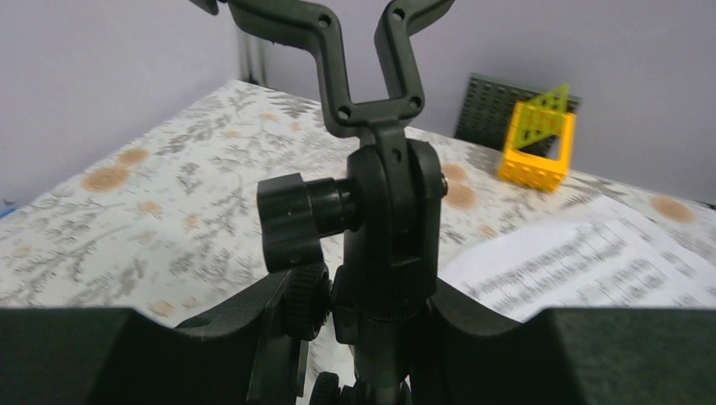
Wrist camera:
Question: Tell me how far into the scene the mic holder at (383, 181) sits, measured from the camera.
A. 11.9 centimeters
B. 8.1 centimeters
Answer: B. 8.1 centimeters

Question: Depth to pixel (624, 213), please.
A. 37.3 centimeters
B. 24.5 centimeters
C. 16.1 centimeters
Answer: A. 37.3 centimeters

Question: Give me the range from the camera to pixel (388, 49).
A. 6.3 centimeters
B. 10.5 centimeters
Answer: B. 10.5 centimeters

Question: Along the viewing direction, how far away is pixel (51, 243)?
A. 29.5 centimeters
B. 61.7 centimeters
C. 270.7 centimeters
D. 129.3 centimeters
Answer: A. 29.5 centimeters

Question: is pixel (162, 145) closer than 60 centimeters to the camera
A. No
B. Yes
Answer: B. Yes

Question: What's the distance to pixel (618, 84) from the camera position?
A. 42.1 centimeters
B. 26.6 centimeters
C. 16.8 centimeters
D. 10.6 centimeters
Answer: A. 42.1 centimeters

